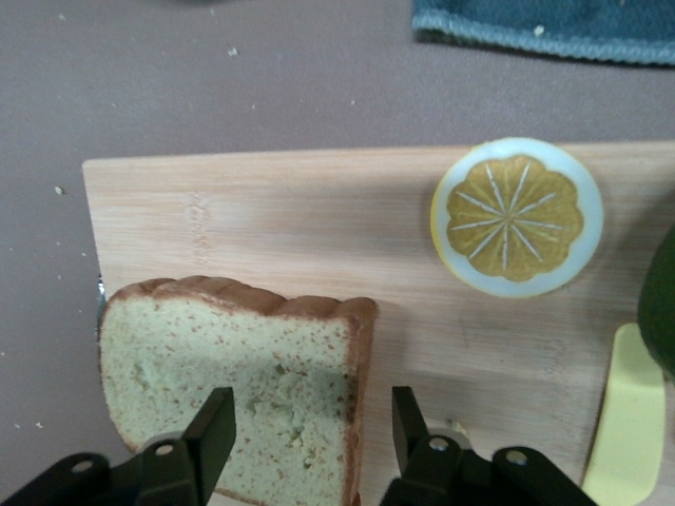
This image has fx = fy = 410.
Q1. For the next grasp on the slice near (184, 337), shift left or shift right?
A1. left

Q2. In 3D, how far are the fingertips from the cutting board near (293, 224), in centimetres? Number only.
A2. 7.6

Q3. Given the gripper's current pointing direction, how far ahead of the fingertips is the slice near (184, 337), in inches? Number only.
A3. 1.4

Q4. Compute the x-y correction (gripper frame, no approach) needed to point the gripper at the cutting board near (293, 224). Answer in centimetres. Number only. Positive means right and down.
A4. (-0.9, -7.1)

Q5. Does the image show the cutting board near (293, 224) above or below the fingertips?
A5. above

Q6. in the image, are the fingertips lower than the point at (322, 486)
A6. no

